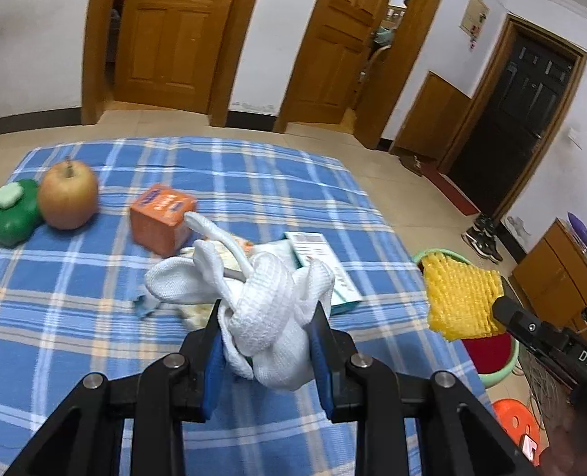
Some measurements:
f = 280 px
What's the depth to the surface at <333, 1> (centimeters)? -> Estimated at 148.4 cm.
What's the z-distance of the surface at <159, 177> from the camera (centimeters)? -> Roughly 31.4 cm.
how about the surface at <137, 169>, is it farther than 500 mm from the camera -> no
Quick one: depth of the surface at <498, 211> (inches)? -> It's 83.1 in away.
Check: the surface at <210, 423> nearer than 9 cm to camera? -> no
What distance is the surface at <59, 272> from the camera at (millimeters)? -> It's 182 mm away.
